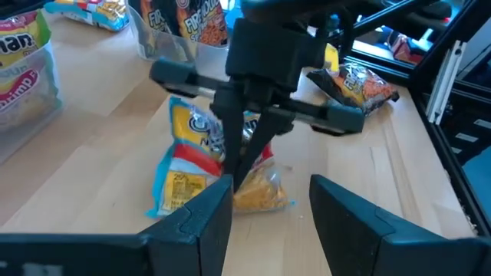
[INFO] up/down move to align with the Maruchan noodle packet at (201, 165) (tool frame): down by 45 mm
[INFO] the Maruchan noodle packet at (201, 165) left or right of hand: left
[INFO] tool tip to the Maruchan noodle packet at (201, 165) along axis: 113 mm
